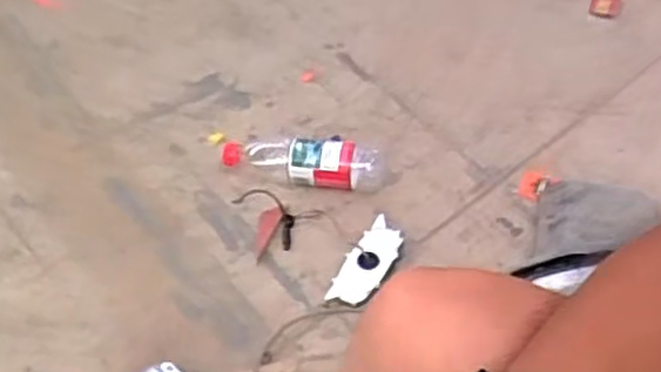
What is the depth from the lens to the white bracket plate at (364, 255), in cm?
102.1
